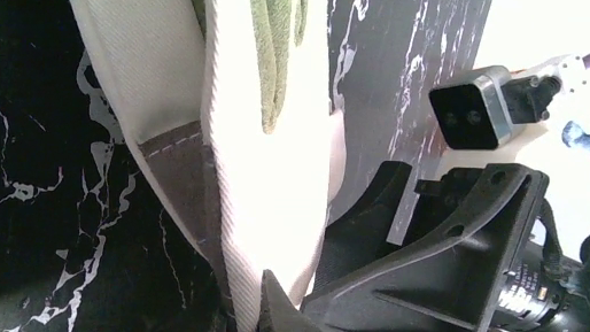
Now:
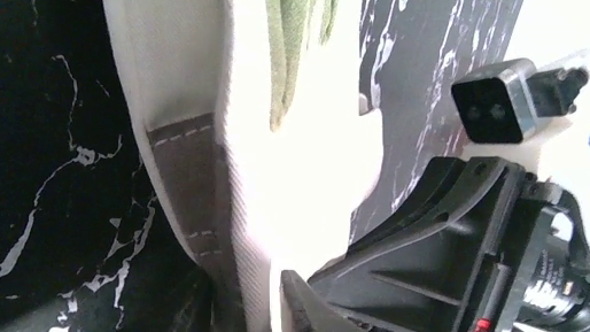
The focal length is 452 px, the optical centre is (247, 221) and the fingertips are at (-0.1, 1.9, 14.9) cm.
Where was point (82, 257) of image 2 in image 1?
[28, 291]
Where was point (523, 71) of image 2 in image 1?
[498, 78]
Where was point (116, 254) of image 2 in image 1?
[66, 285]
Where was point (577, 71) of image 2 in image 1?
[550, 79]
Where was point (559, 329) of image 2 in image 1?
out of view
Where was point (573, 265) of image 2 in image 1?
[547, 270]
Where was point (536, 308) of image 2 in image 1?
[511, 313]
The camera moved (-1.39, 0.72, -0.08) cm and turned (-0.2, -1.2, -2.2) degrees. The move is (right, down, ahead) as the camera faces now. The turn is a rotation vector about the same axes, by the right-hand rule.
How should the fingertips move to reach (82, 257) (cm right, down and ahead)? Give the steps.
Same point in image 1: (28, 291)
Lens distortion: small
Without the rotation = (28, 291) rotated by (0.2, 1.2, 2.2) degrees = (37, 281)
Shift in x = 37 − 82 = -45 px
Pixels from centre = 37 − 247 = -210 px
Depth = (focal length × move right − pixels from centre × move ahead) / shift = (452 × (-1.39) − (-210) × (-0.08)) / (-45) = (-628.28 − 16.8) / (-45) = -645.08 / (-45) = 14.3 cm
Right of the camera = (x − centre x) × depth / focal length = (82 − 247) × 14.3 / 452 = -5.2 cm
Down from the camera = (y − centre y) × depth / focal length = (257 − 221) × 14.3 / 452 = 1.1 cm
Offset = (right, down, depth) − fingertips = (-5.2, 1.1, 14.3) − (-0.1, 1.9, 14.9) = (-5.1, -0.8, -0.6) cm
Between the fingers? no
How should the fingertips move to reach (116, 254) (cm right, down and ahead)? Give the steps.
Same point in image 1: (66, 285)
Lens distortion: small
Without the rotation = (66, 285) rotated by (0.2, 1.2, 2.2) degrees = (75, 276)
Shift in x = 75 − 116 = -41 px
Pixels from centre = 75 − 247 = -172 px
Depth = (focal length × move right − pixels from centre × move ahead) / shift = (452 × (-1.39) − (-172) × (-0.08)) / (-41) = (-628.28 − 13.76) / (-41) = -642.04 / (-41) = 15.7 cm
Right of the camera = (x − centre x) × depth / focal length = (116 − 247) × 15.7 / 452 = -4.6 cm
Down from the camera = (y − centre y) × depth / focal length = (254 − 221) × 15.7 / 452 = 1.1 cm
Offset = (right, down, depth) − fingertips = (-4.6, 1.1, 15.7) − (-0.1, 1.9, 14.9) = (-4.5, -0.8, 0.8) cm
Between the fingers? maybe
